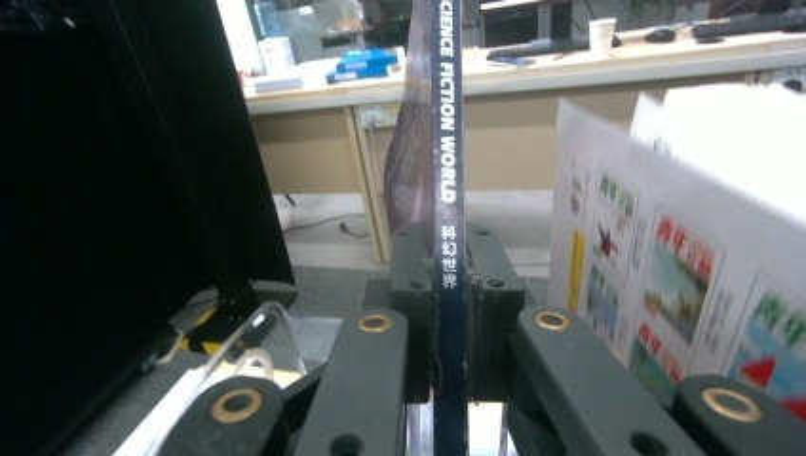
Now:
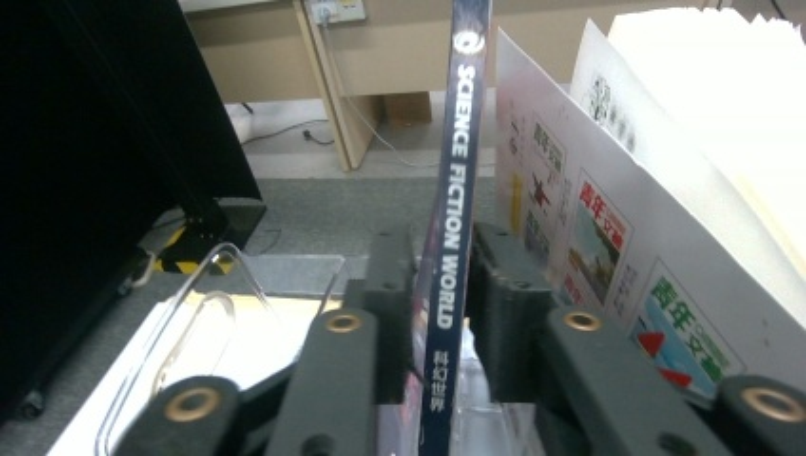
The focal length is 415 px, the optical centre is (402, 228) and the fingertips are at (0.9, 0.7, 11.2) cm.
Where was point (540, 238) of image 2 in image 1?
[607, 291]
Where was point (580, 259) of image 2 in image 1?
[659, 300]
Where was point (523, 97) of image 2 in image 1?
[587, 154]
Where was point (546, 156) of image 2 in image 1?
[615, 203]
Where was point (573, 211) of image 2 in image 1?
[648, 251]
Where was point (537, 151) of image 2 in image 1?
[603, 200]
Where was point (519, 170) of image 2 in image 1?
[581, 226]
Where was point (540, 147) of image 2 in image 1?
[608, 195]
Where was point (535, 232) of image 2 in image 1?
[600, 286]
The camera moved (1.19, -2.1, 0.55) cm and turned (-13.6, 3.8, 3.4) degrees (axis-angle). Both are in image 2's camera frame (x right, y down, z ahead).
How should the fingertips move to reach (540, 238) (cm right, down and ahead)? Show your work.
In image 1: (607, 291)
Lens distortion: small
Corrected for the turn = (607, 291) rotated by (13.6, -3.8, -3.4) degrees = (573, 180)
Disparity in y = 180 - 238 = -58 px
Pixels from centre = 180 - 228 = -48 px
Depth = (focal length * move down - pixels from centre * move ahead) / disparity = (415 * (-2.1) - (-48) * 0.55) / (-58) = (-871.5 - (-26.4)) / (-58) = -845.1 / (-58) = 14.6 cm
Right of the camera = (x - centre x) * depth / focal length = (540 - 402) * 14.6 / 415 = 4.9 cm
Down from the camera = (y - centre y) * depth / focal length = (238 - 228) * 14.6 / 415 = 0.4 cm
From the fingertips = (right, down, depth) - fingertips = (4.9, 0.4, 14.6) - (0.9, 0.7, 11.2) = (4.0, -0.3, 3.4) cm
Between the fingers? no
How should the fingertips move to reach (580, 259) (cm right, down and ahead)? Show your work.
In image 1: (659, 300)
Lens distortion: small
Corrected for the turn = (659, 300) rotated by (13.6, -3.8, -3.4) degrees = (621, 186)
Disparity in y = 186 - 259 = -73 px
Pixels from centre = 186 - 228 = -42 px
Depth = (focal length * move down - pixels from centre * move ahead) / disparity = (415 * (-2.1) - (-42) * 0.55) / (-73) = (-871.5 - (-23.1)) / (-73) = -848.4 / (-73) = 11.6 cm
Right of the camera = (x - centre x) * depth / focal length = (580 - 402) * 11.6 / 415 = 5.0 cm
Down from the camera = (y - centre y) * depth / focal length = (259 - 228) * 11.6 / 415 = 0.9 cm
From the fingertips = (right, down, depth) - fingertips = (5.0, 0.9, 11.6) - (0.9, 0.7, 11.2) = (4.1, 0.2, 0.4) cm
Between the fingers? maybe
